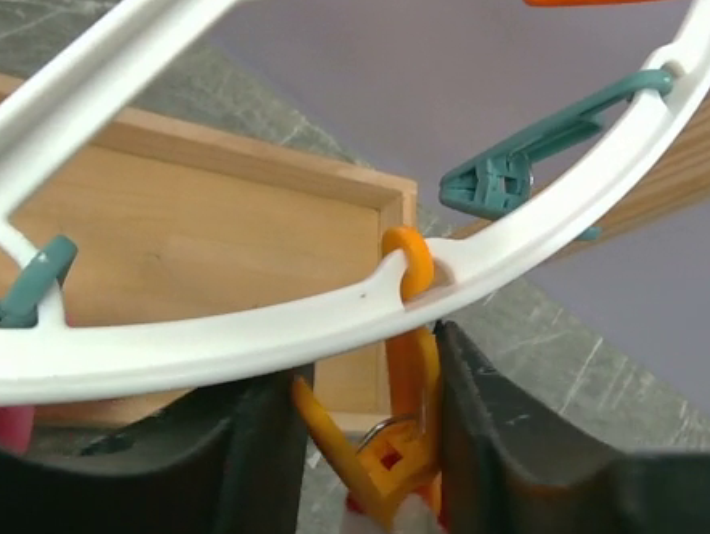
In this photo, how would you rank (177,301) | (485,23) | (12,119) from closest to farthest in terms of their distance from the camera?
1. (12,119)
2. (485,23)
3. (177,301)

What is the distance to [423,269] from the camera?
4.20 inches

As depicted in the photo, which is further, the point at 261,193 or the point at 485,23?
the point at 261,193

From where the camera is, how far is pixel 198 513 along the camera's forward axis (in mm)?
67

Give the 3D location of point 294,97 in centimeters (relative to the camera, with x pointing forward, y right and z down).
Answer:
(63.0, -5.9, -16.9)

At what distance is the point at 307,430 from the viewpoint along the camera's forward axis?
0.441 ft

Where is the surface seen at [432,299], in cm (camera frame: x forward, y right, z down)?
(10.7, 1.3, 0.6)

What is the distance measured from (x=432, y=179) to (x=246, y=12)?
240 millimetres

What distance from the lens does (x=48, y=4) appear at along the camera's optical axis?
1.790ft

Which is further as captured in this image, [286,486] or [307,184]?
[307,184]

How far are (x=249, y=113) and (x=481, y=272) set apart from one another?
0.531 metres

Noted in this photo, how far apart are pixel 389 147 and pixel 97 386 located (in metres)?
0.567

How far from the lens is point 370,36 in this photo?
537mm

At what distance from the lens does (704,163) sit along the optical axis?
0.952ft

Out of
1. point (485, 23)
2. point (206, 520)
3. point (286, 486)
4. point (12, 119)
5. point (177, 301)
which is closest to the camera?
point (206, 520)

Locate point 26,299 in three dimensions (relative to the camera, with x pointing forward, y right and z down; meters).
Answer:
(0.099, -0.050, 0.005)

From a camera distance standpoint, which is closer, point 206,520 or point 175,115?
point 206,520

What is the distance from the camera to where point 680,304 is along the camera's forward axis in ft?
2.128

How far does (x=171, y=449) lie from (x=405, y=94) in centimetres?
53.2

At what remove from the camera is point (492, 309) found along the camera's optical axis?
0.679 m

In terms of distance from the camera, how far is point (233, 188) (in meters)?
0.571

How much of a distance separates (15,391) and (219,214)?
1.566 ft
